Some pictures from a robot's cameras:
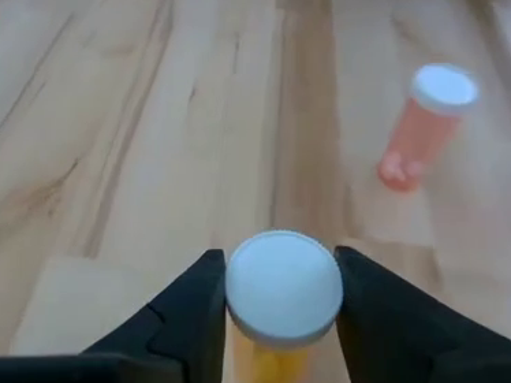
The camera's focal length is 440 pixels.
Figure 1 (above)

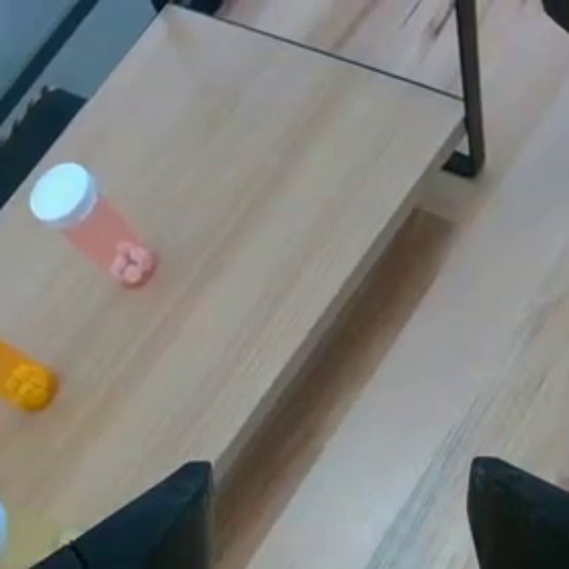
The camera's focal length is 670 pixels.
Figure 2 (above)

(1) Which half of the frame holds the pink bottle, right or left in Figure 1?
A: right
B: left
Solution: A
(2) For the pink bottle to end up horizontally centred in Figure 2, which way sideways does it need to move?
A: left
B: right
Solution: B
